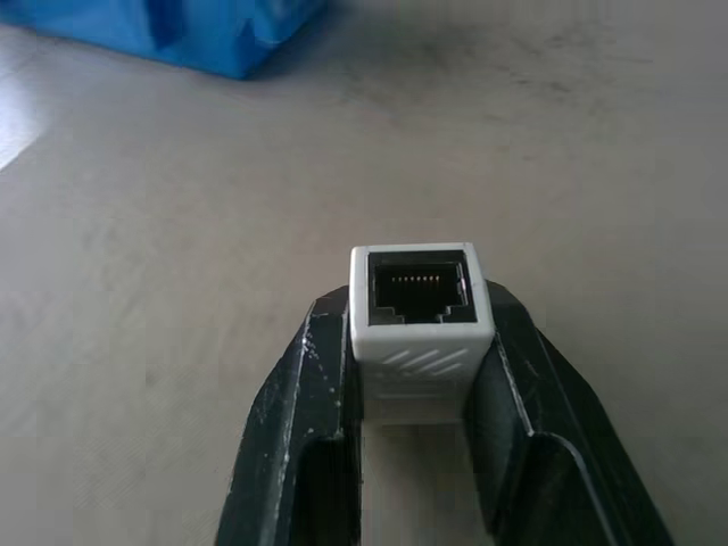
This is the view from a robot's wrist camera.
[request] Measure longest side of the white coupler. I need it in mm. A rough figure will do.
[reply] 32 mm.
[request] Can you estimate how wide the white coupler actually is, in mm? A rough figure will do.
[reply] 21 mm.
